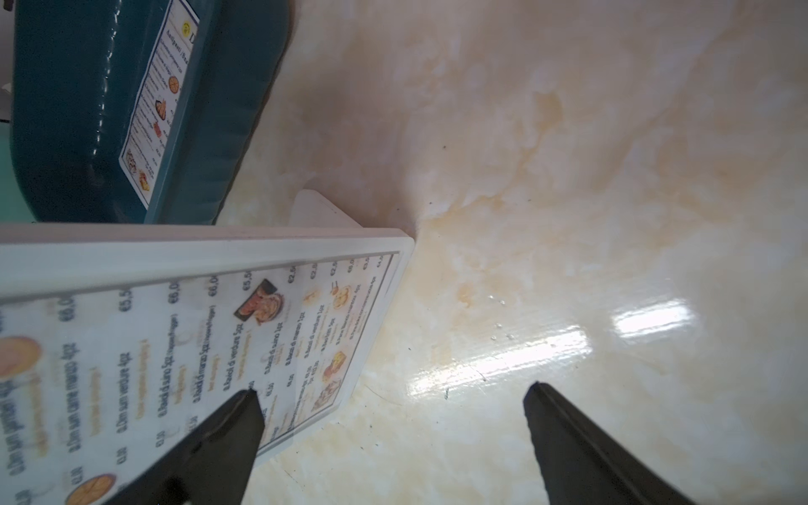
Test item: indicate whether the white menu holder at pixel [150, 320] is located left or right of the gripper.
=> left
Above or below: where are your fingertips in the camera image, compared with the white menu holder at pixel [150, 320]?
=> below
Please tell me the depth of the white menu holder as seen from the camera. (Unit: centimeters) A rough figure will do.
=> 10 cm
